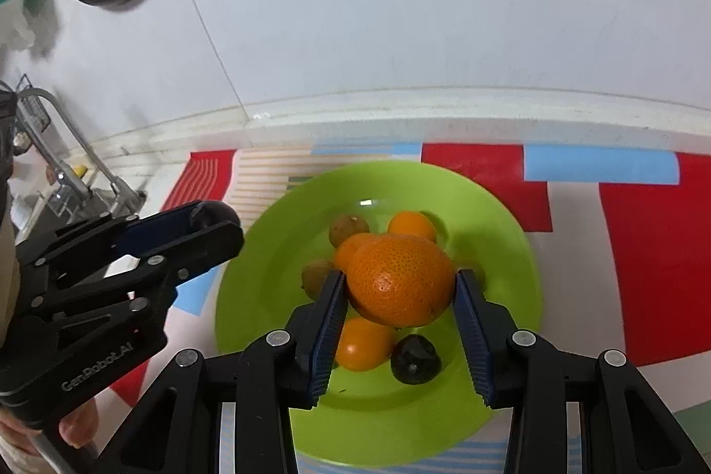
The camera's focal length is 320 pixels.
(1) Would the dark fruit at (x=414, y=362) need a longer hook than the faucet to pull it in to the camera?
Solution: no
(2) Pushing the faucet leftward: does that bring it nearer the image centre?
Solution: no
(3) Packing a shelf left to right in the order shown in the photo, does the faucet go in before or after the dark fruit at (x=414, y=362)?
Solution: before
